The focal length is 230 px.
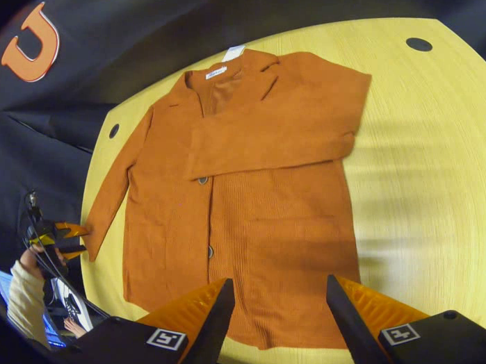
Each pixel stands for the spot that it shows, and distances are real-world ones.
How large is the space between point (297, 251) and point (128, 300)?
0.415 metres

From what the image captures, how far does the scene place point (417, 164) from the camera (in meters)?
0.222

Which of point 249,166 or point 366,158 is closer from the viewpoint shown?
point 366,158

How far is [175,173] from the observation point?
0.397m

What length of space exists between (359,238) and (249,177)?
174 millimetres

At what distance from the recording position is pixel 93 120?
74.0 cm

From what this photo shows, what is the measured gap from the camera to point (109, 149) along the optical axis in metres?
0.612

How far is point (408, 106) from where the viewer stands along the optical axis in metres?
0.248

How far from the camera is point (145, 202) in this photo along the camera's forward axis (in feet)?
1.400

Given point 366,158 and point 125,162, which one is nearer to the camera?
point 366,158

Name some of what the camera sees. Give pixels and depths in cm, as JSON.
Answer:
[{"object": "orange ribbed cardigan", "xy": [249, 204], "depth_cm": 30.6}, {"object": "yellow wooden table", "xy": [458, 190], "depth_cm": 18.2}]

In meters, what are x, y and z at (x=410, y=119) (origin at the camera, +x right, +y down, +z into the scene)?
(0.235, -0.103, 0.241)

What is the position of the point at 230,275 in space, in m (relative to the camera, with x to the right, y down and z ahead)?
(-0.021, 0.147, 0.286)

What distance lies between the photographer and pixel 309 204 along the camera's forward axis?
27.1 centimetres

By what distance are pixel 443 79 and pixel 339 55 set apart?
0.206m

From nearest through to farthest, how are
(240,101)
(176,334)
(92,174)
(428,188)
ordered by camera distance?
(176,334) → (428,188) → (240,101) → (92,174)

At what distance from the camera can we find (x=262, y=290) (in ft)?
0.866

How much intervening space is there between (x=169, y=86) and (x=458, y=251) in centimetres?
73.5
